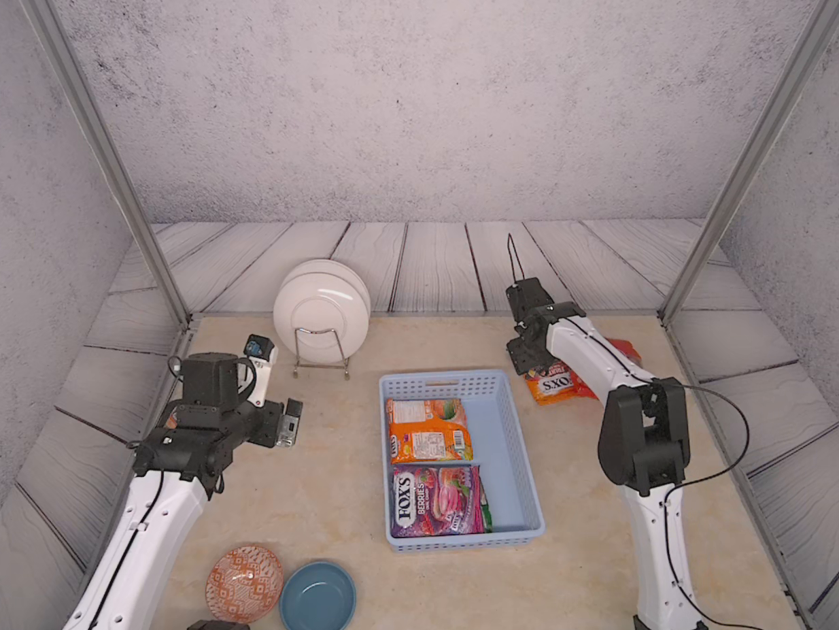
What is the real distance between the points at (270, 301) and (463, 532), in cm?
58.3
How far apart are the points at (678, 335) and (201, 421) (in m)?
1.140
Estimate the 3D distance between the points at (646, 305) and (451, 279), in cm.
49.7
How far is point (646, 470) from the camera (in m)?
0.624
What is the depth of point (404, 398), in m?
1.049
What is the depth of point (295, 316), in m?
1.039
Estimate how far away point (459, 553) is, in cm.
86.4
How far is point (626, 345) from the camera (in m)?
1.113
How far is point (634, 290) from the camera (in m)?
1.226
